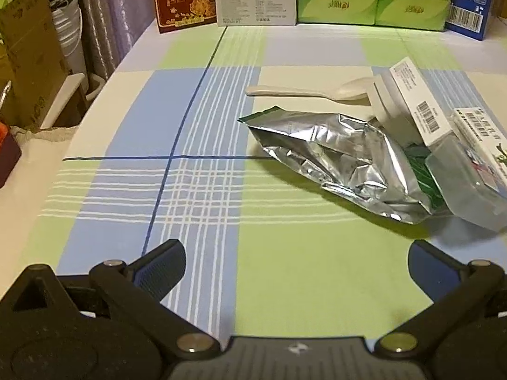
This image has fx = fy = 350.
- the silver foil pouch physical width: 6.5 centimeters
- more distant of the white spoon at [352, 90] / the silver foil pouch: the white spoon
